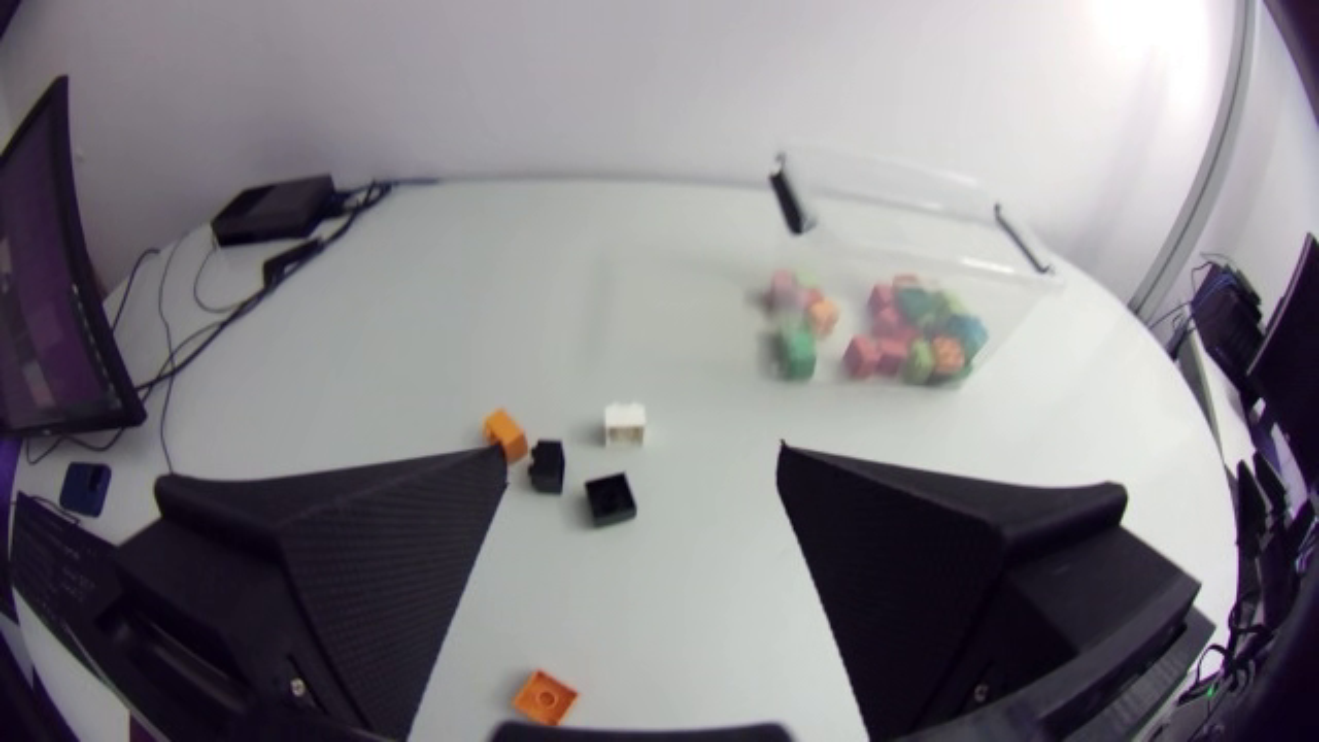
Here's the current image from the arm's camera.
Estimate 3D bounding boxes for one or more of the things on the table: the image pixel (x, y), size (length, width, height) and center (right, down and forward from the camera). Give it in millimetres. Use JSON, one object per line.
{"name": "orange plastic block", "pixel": [545, 699], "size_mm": [34, 31, 19], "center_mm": [-70, 214, 242]}
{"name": "black plastic block", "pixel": [613, 501], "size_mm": [36, 32, 22], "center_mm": [-35, 100, 340]}
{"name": "black plastic block", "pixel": [547, 468], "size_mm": [31, 24, 32], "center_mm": [-83, 78, 347]}
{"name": "white plastic block", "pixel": [623, 423], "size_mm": [29, 18, 31], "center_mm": [-29, 45, 381]}

